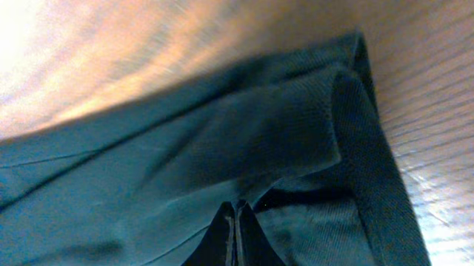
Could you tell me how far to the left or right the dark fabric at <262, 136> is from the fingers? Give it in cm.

right by 1.2

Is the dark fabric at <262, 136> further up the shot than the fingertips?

yes

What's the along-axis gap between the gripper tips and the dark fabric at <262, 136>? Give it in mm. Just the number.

24

